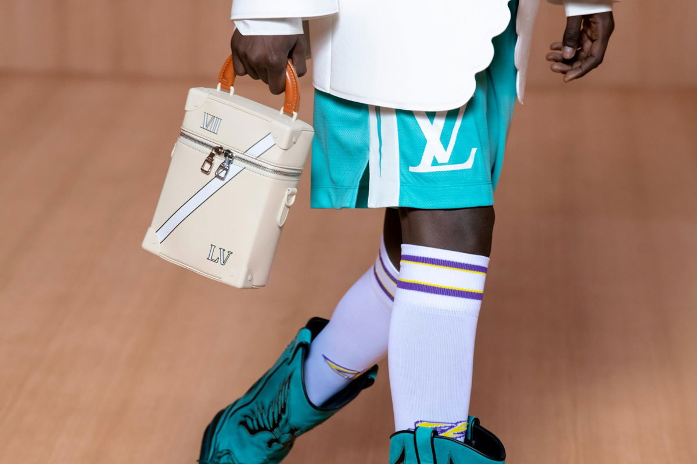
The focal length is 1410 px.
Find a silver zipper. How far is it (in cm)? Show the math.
Location: (232, 159)
Opposite edges: (179, 136), (299, 176)
Size in the image = √((299 − 179)² + (176 − 136)²) = 126 px
Real size ≈ 16.9 cm
Depth = focal length × real size / size in the image = 1410 × 16.9 / 126 = 189.1 cm
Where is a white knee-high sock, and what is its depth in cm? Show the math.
Location: (435, 338)
Opposite edges: (428, 425), (440, 250)
Size in the image = √((440 − 428)² + (425 − 250)²) = 175 px
Real size ≈ 23.3 cm
Depth = focal length × real size / size in the image = 1410 × 23.3 / 175 = 187.7 cm
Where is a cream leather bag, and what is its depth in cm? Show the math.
Location: (230, 182)
Opposite edges: (203, 274), (289, 63)
Size in the image = √((289 − 203)² + (274 − 63)²) = 228 px
Real size ≈ 30.6 cm
Depth = focal length × real size / size in the image = 1410 × 30.6 / 228 = 189.2 cm
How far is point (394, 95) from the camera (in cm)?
182.3
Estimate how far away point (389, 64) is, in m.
1.820
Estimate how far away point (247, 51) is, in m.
1.803
